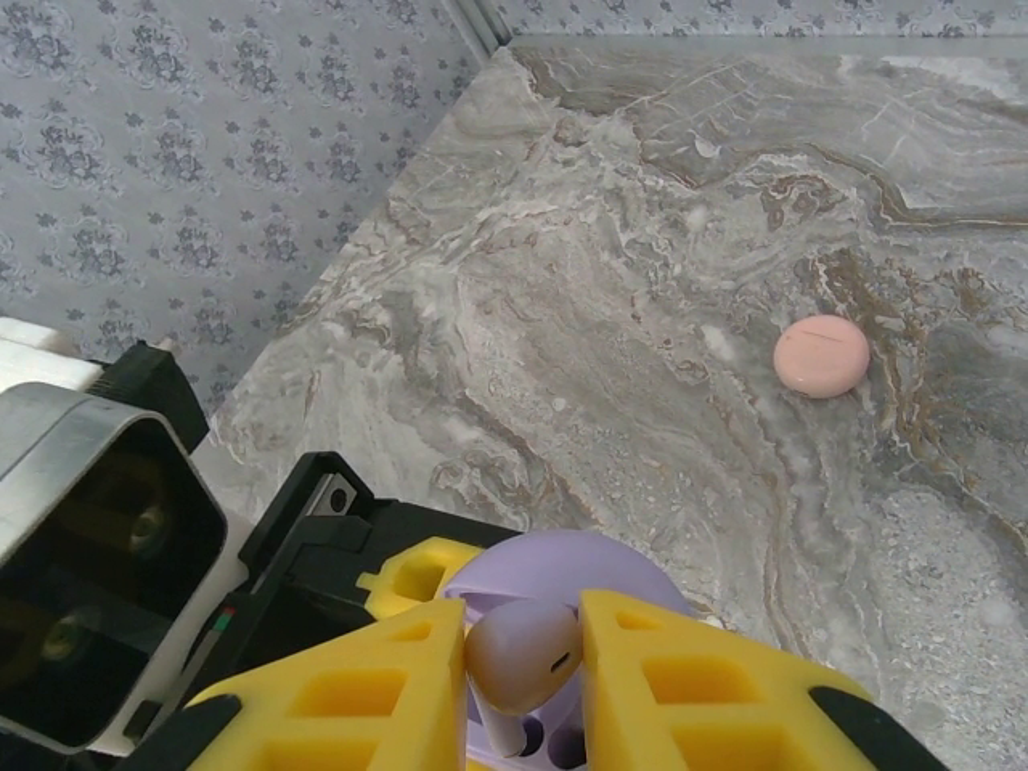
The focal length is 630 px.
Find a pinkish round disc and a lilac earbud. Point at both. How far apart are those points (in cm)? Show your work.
Pinkish round disc: pixel (823, 354), depth ≈ 34.6 cm
Lilac earbud: pixel (522, 649), depth ≈ 8.6 cm
Offset in the image plane ≈ 17.7 cm
Depth offset = 34.6 − 8.6 = 26.0 cm
Straight-line distance = √(offset in the image plane² + depth offset²) = √(17.7² + 26.0²) = 31.5 cm
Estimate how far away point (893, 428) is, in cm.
33.0
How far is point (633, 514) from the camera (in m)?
0.377
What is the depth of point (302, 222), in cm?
69.0
